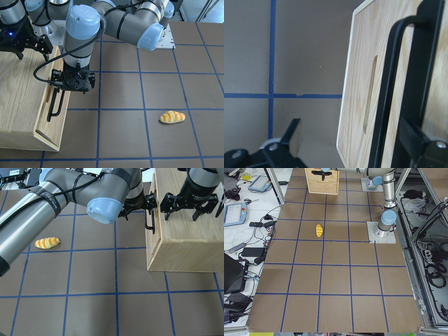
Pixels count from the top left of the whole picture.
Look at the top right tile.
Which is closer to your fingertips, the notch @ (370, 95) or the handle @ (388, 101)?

the handle

